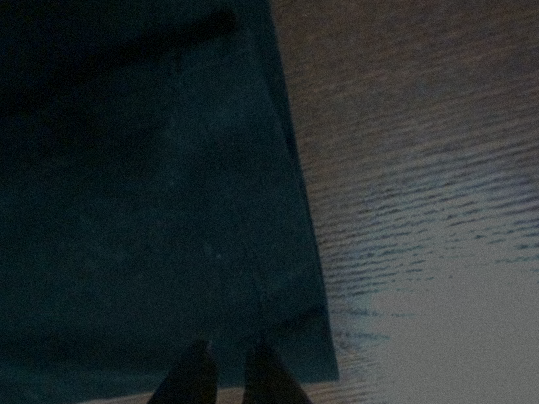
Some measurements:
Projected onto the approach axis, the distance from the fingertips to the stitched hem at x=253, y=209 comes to 69 millimetres.
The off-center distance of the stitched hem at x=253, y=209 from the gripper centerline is 8 millimetres to the right.
